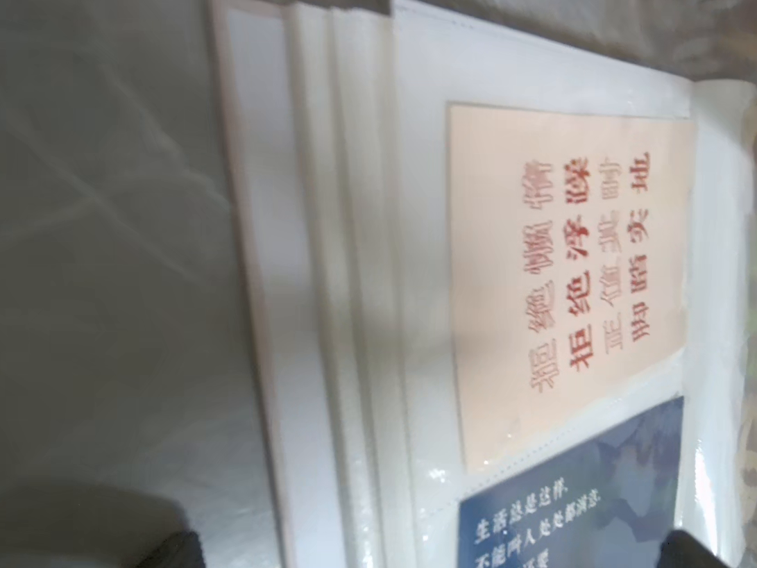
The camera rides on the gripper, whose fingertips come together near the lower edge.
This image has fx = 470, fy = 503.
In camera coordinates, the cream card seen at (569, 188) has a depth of 0.162 metres.
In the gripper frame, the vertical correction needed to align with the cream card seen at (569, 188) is 0.047 metres up.
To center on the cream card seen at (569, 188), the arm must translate right.
